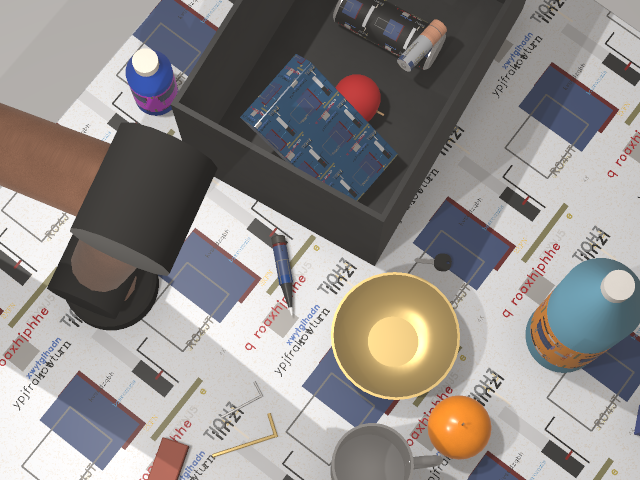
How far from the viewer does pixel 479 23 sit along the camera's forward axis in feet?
5.581

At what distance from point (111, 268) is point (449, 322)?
1.563 ft

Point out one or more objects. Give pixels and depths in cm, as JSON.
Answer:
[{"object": "bottle", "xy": [151, 81], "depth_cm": 158.3}, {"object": "bowl", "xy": [395, 336], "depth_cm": 161.0}]

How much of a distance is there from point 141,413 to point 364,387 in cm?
26.5

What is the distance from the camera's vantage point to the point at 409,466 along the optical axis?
1492 mm

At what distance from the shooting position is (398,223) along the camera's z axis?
1632 millimetres

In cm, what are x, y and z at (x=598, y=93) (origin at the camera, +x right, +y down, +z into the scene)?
(34.5, -18.1, 168.4)

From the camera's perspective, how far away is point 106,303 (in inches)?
58.39

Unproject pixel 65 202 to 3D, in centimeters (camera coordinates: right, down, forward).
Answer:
(-19.9, -2.9, 106.5)

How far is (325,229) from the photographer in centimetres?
159.4

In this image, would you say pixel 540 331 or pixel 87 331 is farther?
pixel 87 331

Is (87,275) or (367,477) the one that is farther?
(367,477)

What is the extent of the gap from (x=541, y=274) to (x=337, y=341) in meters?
0.263

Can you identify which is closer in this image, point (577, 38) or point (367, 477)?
point (367, 477)

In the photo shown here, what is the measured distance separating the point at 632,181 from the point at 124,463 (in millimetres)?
697

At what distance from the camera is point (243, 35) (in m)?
1.558

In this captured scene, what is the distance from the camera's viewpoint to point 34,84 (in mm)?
2481

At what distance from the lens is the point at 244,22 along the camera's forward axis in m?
1.532
